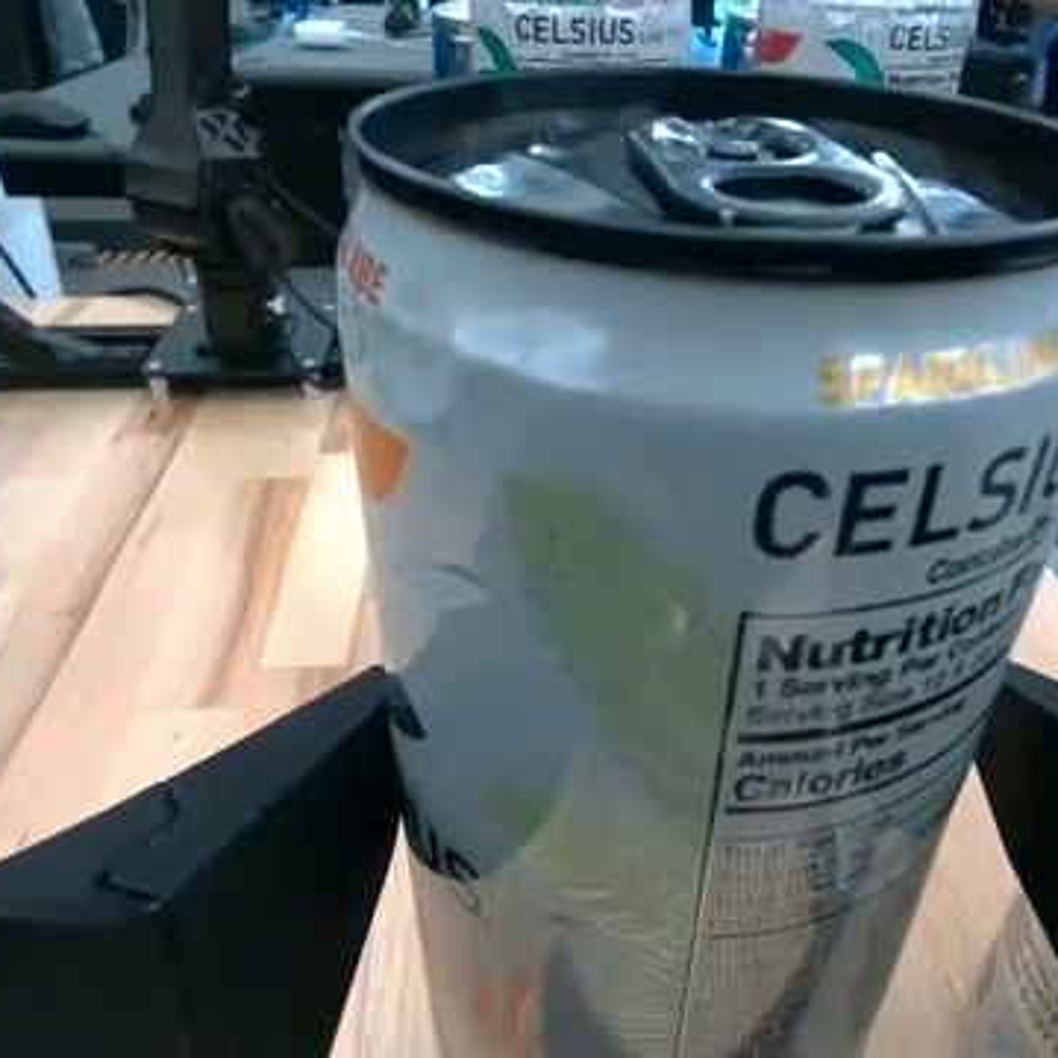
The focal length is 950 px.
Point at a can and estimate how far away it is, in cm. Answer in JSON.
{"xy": [727, 342], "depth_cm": 5.6}
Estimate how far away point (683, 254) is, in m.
0.06
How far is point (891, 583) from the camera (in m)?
0.06
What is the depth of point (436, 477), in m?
0.07
